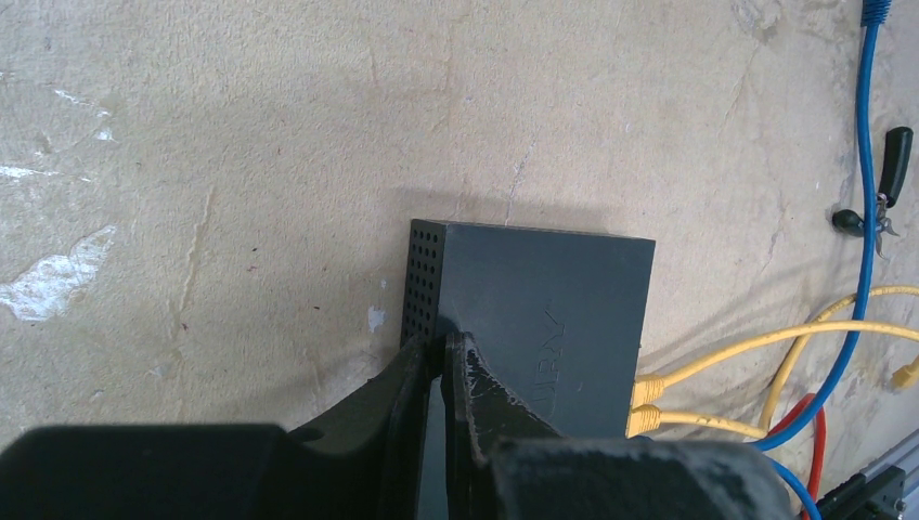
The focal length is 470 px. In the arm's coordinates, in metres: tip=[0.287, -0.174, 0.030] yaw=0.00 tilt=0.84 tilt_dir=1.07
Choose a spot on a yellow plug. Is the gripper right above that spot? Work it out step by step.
Yellow plug: pixel (649, 384)
Spot straight below the gripper: (413, 323)
Gap right in the picture ≈ 0.129 m
Gap up in the picture ≈ -0.047 m
Picture right, in the arm's axes = (cos(yaw), sin(yaw)) = (cos(0.00), sin(0.00)) = (1.000, 0.000)
Picture up, in the arm's axes = (-sin(yaw), cos(yaw)) = (0.000, 1.000)
Move = gap right · picture right + gap up · picture up = 0.129 · (1.000, 0.000) + (-0.047) · (0.000, 1.000) = (0.129, -0.047) m
Target = tip + move = (0.287, -0.174) + (0.129, -0.047) = (0.416, -0.221) m
Length of the move = √(0.129² + (-0.047)²) = 0.137 m
Lined up (within 0.02 m)? 0.137 ≥ 0.02, so no
